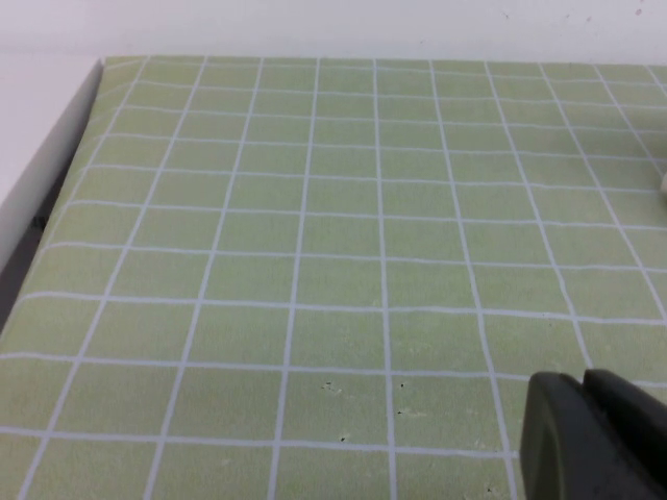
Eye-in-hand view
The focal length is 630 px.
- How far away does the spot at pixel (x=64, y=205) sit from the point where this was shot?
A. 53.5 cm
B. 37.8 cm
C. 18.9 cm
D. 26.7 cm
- B
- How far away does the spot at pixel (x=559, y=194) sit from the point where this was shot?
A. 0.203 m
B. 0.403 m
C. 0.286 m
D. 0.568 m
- B
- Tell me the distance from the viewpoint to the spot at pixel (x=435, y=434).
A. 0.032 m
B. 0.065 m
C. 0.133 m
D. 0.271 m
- D
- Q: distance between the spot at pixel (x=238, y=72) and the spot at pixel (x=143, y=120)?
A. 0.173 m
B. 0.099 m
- B
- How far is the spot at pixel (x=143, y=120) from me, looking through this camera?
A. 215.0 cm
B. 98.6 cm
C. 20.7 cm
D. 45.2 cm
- D
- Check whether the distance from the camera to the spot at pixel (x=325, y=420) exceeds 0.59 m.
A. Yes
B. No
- B
